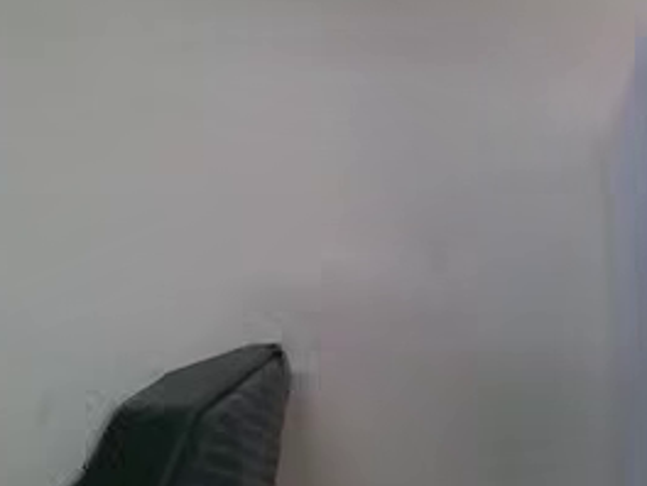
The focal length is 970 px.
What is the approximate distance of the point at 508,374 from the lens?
0.111m

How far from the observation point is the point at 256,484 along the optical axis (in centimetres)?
9.1

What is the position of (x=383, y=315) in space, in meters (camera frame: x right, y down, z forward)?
(0.007, 0.009, 0.116)

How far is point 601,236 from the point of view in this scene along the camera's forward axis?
118mm

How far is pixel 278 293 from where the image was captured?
0.385 feet

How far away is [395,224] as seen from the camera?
0.401 ft

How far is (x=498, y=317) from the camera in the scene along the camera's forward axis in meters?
0.115

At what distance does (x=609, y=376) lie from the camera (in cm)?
11.0

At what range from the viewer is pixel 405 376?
112mm

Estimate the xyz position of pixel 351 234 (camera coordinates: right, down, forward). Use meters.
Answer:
(0.004, -0.001, 0.122)

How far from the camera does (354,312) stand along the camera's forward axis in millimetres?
116

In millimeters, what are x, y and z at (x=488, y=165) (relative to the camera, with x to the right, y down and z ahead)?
(22, -10, 125)
